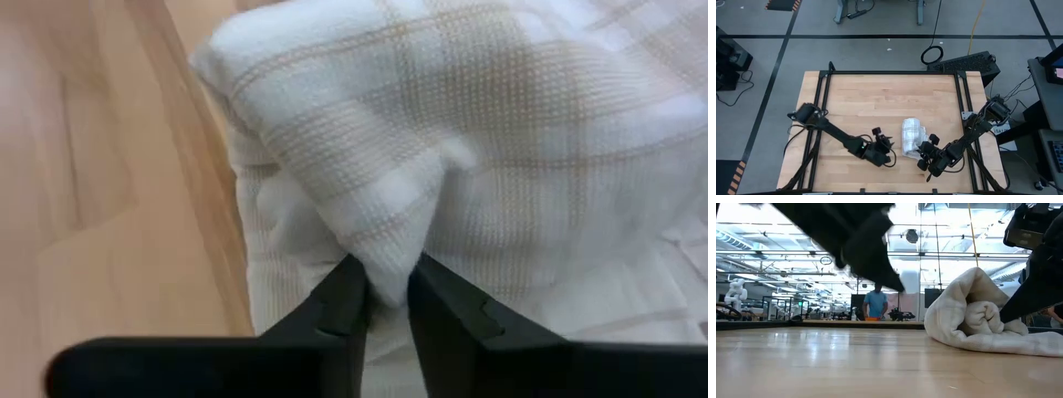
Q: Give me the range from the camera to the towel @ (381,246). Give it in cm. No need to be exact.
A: It's roughly 9 cm from the lens.
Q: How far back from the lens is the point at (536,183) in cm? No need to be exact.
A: 12 cm from the camera.
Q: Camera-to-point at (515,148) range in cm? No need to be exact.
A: Maybe 11 cm.
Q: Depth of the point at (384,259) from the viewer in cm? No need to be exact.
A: I'd say 9 cm.
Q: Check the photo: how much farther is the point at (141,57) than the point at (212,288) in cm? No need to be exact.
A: Depth difference is 7 cm.
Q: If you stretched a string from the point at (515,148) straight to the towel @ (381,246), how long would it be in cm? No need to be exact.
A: Around 6 cm.
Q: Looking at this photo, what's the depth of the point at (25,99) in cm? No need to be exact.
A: The depth is 21 cm.
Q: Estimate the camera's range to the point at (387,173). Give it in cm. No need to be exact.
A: Roughly 10 cm from the viewpoint.
